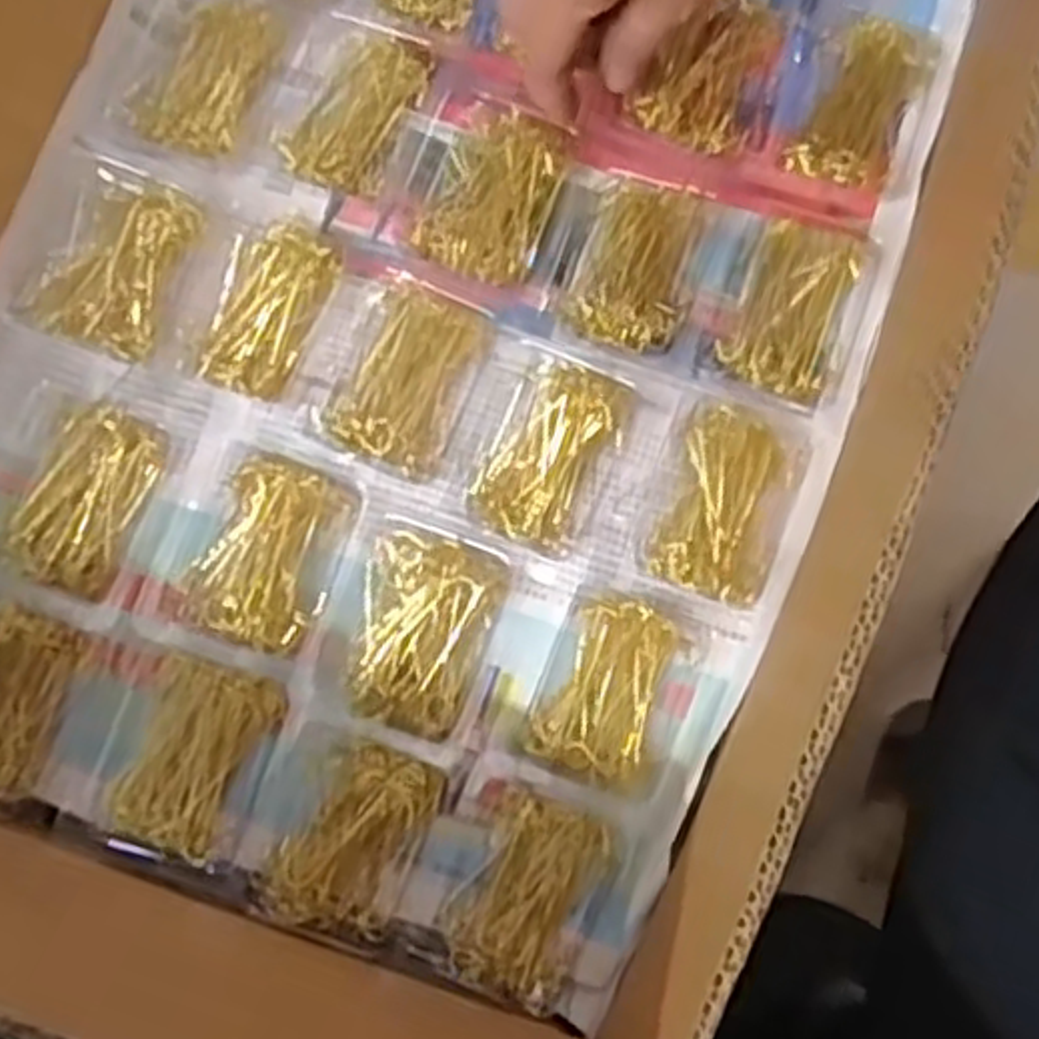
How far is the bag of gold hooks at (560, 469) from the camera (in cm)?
46.6
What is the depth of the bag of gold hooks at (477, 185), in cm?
49.0
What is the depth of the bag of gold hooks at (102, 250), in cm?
48.5
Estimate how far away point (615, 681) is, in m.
0.45
